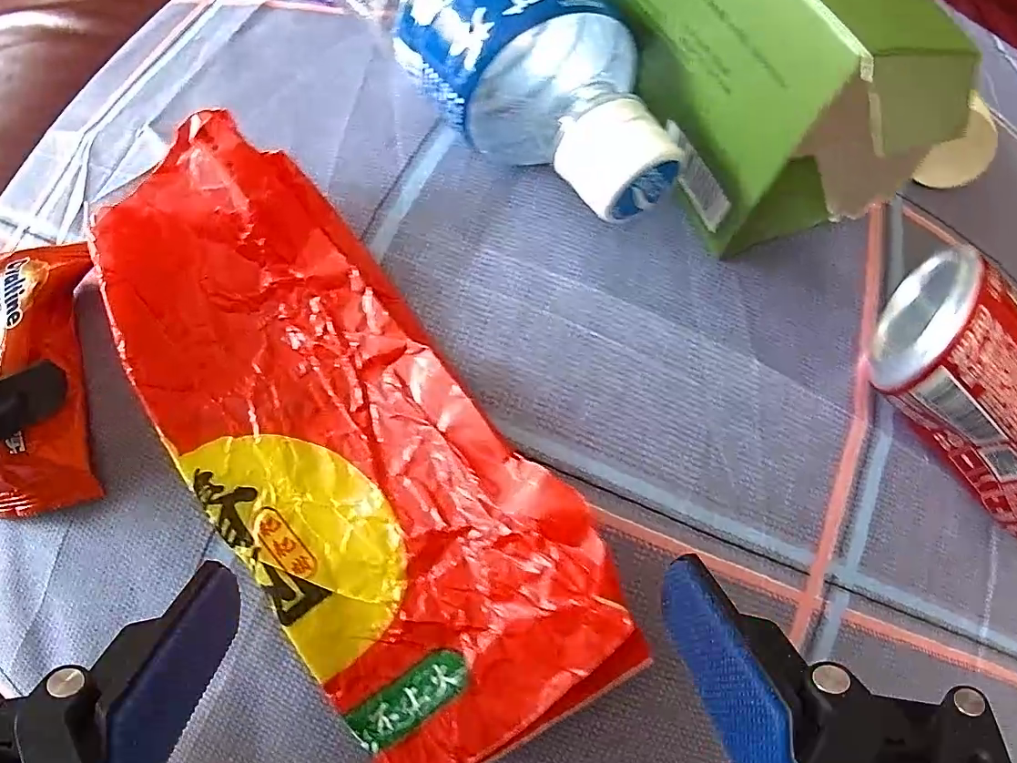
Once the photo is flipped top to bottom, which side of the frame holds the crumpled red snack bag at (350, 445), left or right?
left
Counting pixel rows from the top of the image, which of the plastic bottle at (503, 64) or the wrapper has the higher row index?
the wrapper
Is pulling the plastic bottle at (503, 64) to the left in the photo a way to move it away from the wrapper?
no
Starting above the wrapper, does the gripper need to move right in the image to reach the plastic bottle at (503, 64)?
yes
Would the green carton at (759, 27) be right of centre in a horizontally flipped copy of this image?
no
